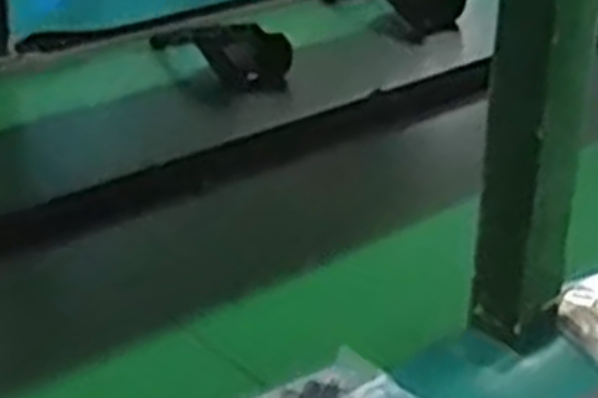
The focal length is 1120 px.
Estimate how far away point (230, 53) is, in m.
1.185
